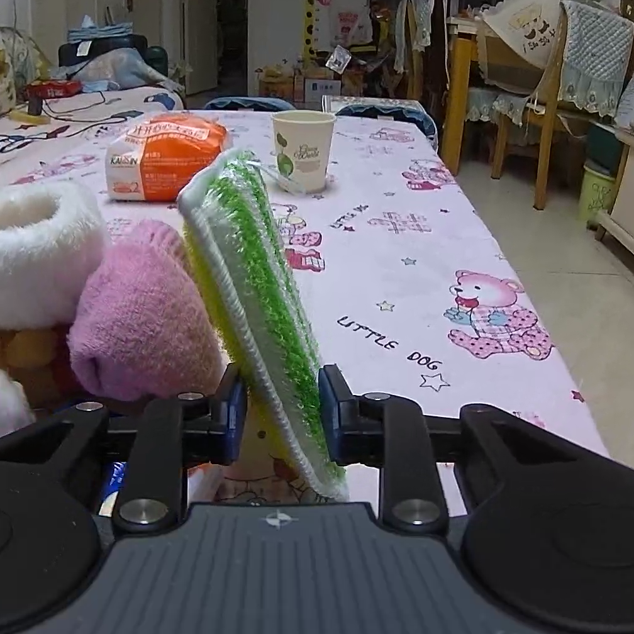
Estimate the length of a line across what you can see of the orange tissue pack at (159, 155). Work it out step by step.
Physical span ≈ 10.8 cm
Opposite edges: (115, 200), (198, 117)
Span in the image = √((198 − 115)² + (200 − 117)²) = 117 px
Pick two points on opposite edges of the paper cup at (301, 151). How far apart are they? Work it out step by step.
Physical span ≈ 5.2 cm
Opposite edges: (274, 149), (330, 154)
Span in the image = √((330 − 274)² + (154 − 149)²) = 56 px
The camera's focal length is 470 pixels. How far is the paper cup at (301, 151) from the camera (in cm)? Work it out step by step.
Depth = focal length × physical span ÷ span in the image = 470 × 5.2 ÷ 56 = 43.6 cm
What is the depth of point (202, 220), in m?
0.101
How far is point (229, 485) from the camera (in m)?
0.153
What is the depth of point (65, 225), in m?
0.145
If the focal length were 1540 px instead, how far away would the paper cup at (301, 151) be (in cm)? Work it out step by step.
Depth = focal length × physical span ÷ span in the image = 1540 × 5.2 ÷ 56 = 143.0 cm
